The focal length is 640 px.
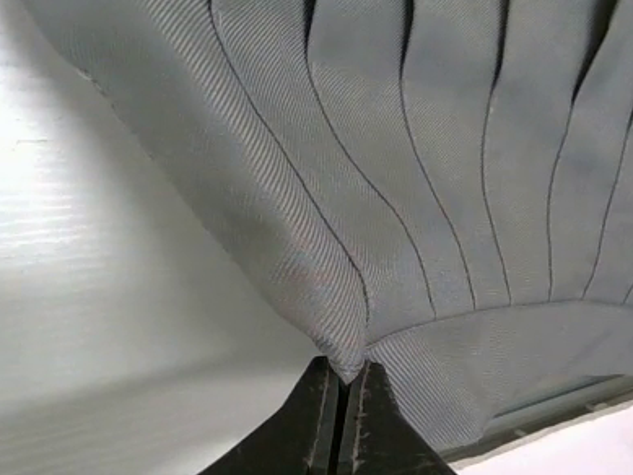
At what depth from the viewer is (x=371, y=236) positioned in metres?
0.215

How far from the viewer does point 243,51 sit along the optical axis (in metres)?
0.184

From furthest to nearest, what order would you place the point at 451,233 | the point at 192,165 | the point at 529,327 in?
1. the point at 529,327
2. the point at 451,233
3. the point at 192,165

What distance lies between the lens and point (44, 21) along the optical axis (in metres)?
0.167

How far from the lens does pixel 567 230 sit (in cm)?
27.5

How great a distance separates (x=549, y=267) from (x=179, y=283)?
0.523 feet

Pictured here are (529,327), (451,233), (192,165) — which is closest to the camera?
(192,165)

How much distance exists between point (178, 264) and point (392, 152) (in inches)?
3.17

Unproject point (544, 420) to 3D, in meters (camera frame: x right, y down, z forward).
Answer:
(0.122, 0.097, 0.324)

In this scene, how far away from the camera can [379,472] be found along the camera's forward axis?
8.0cm

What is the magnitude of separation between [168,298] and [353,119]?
0.083 m

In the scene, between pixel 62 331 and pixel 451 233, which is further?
pixel 451 233

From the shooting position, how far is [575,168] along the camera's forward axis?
27.1cm

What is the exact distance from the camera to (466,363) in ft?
0.806

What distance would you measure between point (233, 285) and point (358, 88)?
0.076 metres

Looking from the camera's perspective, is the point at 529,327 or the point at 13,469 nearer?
the point at 13,469

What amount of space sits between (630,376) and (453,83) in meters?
0.232

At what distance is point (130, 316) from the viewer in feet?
0.663

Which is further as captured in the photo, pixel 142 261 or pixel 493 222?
pixel 493 222

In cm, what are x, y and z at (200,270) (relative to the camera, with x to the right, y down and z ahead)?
(-3.7, 1.1, 21.0)

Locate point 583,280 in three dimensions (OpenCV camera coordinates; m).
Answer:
(0.125, 0.020, 0.288)

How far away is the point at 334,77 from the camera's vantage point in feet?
0.675

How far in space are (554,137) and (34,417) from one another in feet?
0.710
